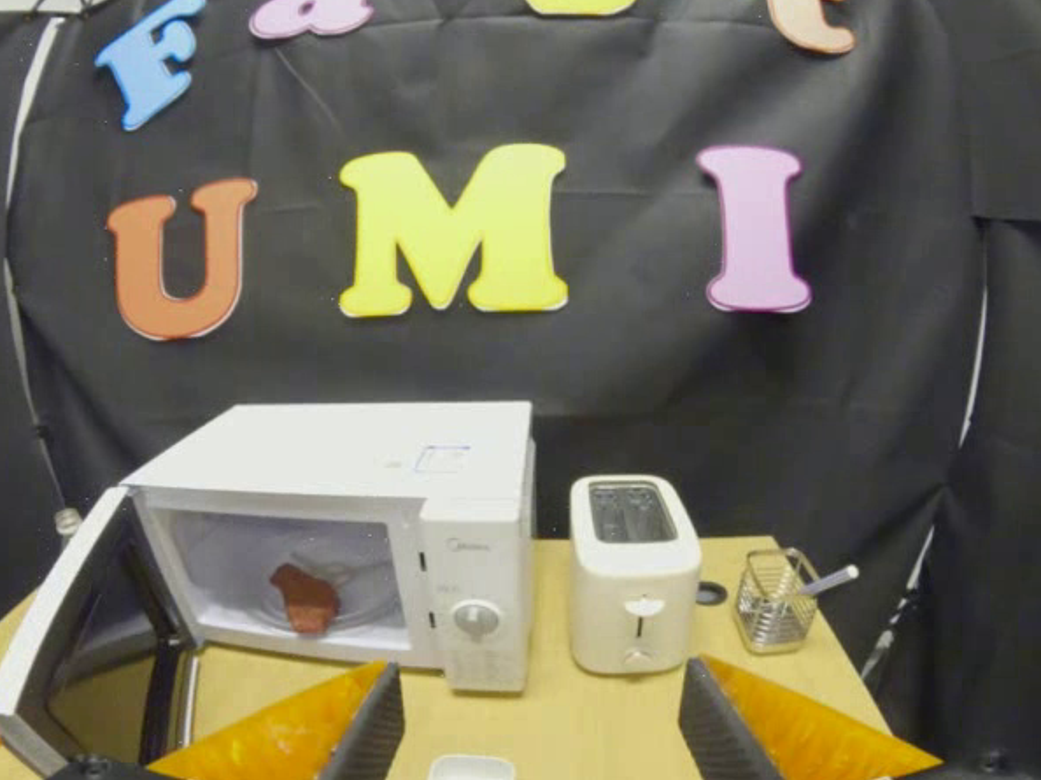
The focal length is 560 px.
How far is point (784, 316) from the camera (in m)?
0.80
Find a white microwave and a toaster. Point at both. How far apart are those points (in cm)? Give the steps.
White microwave: pixel (384, 498), depth ≈ 45.6 cm
Toaster: pixel (633, 577), depth ≈ 50.0 cm
Difference across the image ≈ 23.4 cm
Depth difference = 50.0 - 45.6 = 4.4 cm
Total distance = √(difference across the image² + depth difference²) = √(23.4² + 4.4²) = 23.8 cm
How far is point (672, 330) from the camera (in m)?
0.82
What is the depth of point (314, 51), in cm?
67.2
